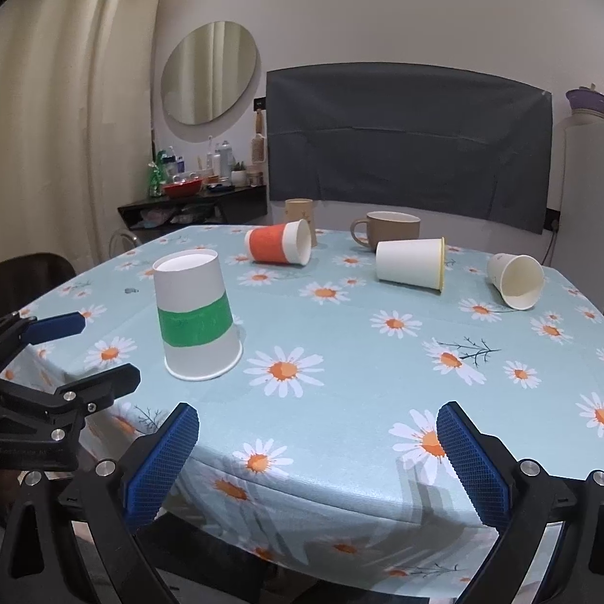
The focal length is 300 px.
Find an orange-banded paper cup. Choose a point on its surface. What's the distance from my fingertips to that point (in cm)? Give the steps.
Where the fingertips would meet: pixel (315, 404), depth ≈ 12.9 cm
Orange-banded paper cup: pixel (286, 243), depth ≈ 41.9 cm
Forward = object depth - fingertip depth = 41.9 - 12.9 = 29.0 cm
Right of the fingertips ≈ -4.0 cm
Down from the fingertips ≈ -15.0 cm
Straight-line distance = √(forward² + right² + down²) = √(29.0² + (-4.0)² + (-15.0)²) = 32.9 cm
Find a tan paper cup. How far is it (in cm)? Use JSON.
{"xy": [517, 276], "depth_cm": 33.3}
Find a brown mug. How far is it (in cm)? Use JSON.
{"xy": [383, 226], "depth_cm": 47.4}
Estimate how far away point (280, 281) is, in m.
0.404
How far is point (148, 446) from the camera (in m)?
0.077
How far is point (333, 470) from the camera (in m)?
0.159
